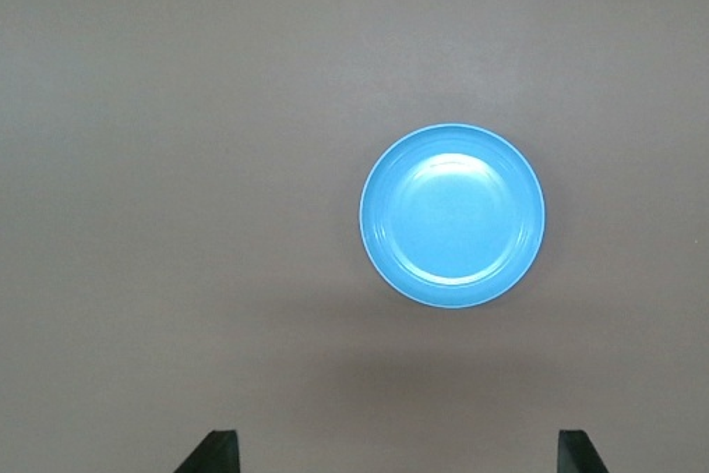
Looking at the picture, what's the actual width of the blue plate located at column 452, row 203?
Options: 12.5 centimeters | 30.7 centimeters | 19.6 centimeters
19.6 centimeters
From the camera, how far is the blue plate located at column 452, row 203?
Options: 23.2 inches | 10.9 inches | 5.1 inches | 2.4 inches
23.2 inches
